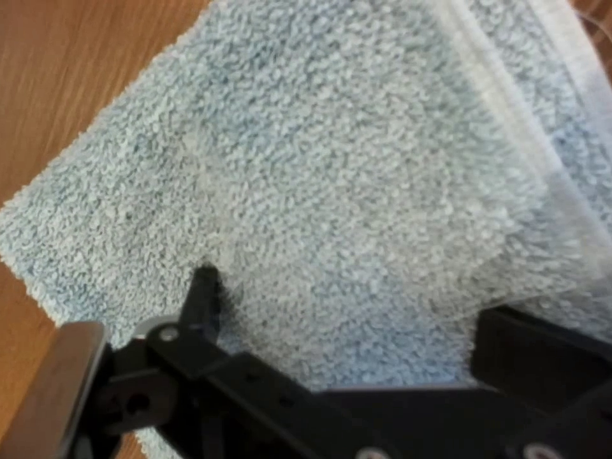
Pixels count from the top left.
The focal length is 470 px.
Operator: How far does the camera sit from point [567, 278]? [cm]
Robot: roughly 13.1 cm
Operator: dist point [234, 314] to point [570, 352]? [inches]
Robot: roughly 3.8 in
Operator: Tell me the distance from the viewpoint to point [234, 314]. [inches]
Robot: roughly 6.2 in
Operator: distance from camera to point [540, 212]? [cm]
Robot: roughly 12.8 cm
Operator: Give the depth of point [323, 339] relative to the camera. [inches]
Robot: roughly 6.0 in
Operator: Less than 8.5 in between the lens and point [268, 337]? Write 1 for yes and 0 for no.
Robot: 1
